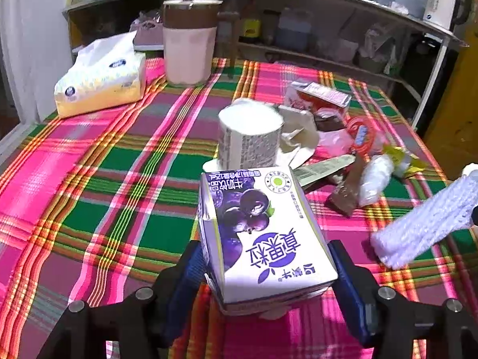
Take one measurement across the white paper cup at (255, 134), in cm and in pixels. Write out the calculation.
Actual span ≈ 4.6 cm
Edge pixels: (220, 134), (281, 135)
Span in pixels = sqrt((281 - 220)^2 + (135 - 134)^2) = 61 px
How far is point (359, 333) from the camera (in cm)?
6.2
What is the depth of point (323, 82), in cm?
42.9
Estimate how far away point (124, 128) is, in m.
0.25
